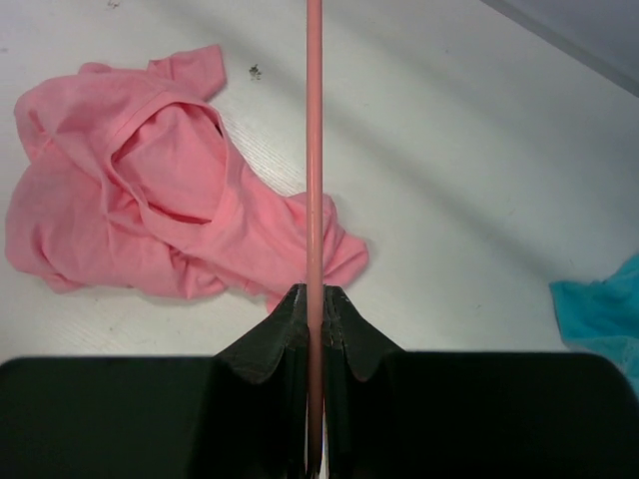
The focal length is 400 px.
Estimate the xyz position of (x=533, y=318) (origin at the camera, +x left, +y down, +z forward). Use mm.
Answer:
(-245, 91, 438)

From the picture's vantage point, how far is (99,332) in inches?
16.16

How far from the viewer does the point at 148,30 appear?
477 mm

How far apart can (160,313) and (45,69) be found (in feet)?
1.061

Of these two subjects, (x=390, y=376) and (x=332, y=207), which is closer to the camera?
(x=390, y=376)

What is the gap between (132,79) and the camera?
426mm

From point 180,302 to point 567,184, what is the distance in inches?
18.56

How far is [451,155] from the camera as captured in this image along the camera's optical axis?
0.469 meters

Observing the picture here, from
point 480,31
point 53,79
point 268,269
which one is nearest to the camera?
point 268,269

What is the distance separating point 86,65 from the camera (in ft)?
1.469

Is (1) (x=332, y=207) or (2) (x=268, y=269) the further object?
(1) (x=332, y=207)

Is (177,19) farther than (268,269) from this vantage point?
Yes

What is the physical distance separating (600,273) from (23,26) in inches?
29.30

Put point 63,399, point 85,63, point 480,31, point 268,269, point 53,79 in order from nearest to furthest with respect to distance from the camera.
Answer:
point 63,399
point 268,269
point 53,79
point 85,63
point 480,31

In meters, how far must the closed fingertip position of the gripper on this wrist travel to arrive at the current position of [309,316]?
0.041

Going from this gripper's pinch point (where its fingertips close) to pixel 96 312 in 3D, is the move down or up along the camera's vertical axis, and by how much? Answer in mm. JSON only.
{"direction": "down", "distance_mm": 59}

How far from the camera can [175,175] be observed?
41.6 centimetres

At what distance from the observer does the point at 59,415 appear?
0.030 m

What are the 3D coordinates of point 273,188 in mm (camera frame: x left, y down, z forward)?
(49, -57, 449)

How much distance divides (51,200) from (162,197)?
10.4 cm

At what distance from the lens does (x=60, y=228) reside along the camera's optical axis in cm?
38.0

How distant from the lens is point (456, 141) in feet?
1.550

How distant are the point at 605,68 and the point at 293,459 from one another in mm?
636

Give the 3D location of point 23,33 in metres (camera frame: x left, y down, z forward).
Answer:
(0.351, -0.246, 0.467)

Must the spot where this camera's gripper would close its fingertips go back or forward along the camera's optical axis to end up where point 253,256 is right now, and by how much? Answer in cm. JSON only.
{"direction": "forward", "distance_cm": 24.2}

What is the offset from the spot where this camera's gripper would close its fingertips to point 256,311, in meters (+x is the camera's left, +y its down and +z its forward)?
(0.064, 0.059, 0.275)

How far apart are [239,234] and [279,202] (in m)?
0.054
